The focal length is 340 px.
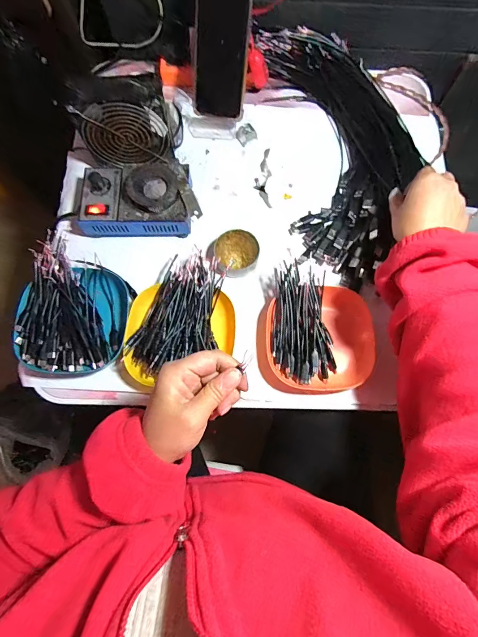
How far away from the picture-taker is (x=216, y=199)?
21.07 inches

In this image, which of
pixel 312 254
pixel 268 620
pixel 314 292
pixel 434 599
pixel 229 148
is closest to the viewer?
pixel 434 599

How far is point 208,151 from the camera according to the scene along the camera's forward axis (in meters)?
0.571

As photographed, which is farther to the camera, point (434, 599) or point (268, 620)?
point (268, 620)

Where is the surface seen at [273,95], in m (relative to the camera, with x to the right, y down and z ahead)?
(0.060, -0.382, 0.601)

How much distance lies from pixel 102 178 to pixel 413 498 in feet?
1.762

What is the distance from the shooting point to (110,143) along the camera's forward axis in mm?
507

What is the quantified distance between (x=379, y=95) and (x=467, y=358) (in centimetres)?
47.6

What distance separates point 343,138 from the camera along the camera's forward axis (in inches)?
22.17

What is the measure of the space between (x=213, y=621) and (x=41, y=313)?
390mm

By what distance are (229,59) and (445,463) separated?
0.640 metres

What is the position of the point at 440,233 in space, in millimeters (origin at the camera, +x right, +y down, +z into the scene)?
(201, -84, 333)

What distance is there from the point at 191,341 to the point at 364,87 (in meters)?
0.500

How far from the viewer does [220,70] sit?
579mm

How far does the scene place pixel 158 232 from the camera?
19.61 inches

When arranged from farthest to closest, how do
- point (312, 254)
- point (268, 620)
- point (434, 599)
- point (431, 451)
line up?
point (312, 254)
point (431, 451)
point (268, 620)
point (434, 599)

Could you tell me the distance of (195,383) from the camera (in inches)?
11.96

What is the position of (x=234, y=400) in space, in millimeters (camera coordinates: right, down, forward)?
(-4, 76, 309)

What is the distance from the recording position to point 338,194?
537 mm

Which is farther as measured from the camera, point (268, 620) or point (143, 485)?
point (143, 485)

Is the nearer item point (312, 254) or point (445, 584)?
point (445, 584)

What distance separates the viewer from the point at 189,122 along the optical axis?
1.864 ft

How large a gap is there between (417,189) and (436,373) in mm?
209
